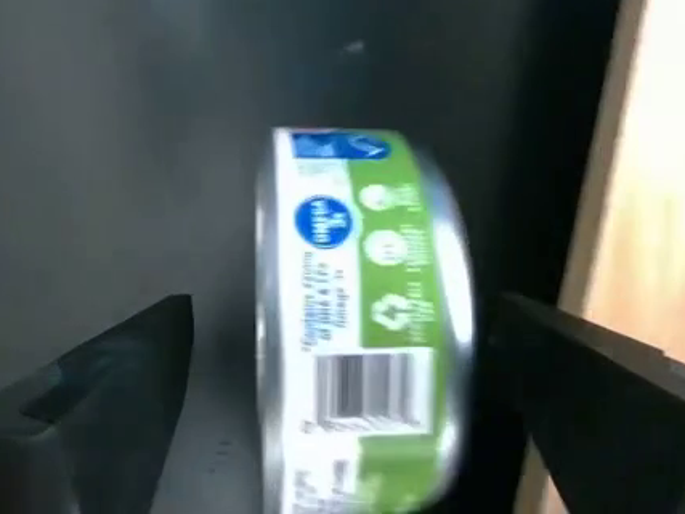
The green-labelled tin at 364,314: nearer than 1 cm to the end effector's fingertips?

No

